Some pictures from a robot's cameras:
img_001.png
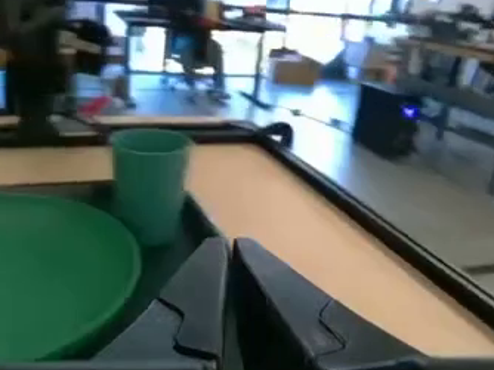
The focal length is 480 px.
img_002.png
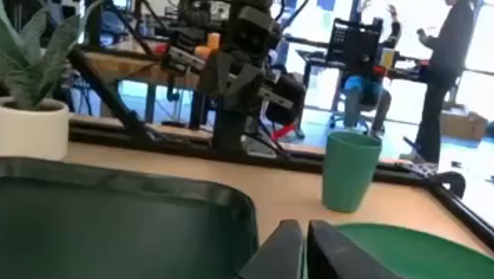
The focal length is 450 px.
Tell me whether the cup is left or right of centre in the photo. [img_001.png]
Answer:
left
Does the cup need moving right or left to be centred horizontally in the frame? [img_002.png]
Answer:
left
